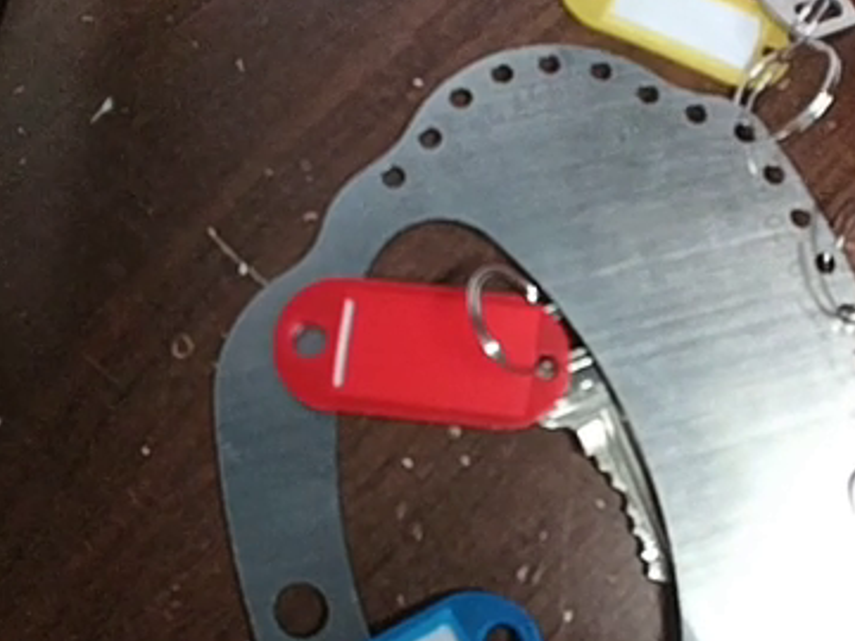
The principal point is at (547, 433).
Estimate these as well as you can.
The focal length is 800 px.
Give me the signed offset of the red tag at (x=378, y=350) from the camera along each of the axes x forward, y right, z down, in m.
0.125, -0.027, -0.013

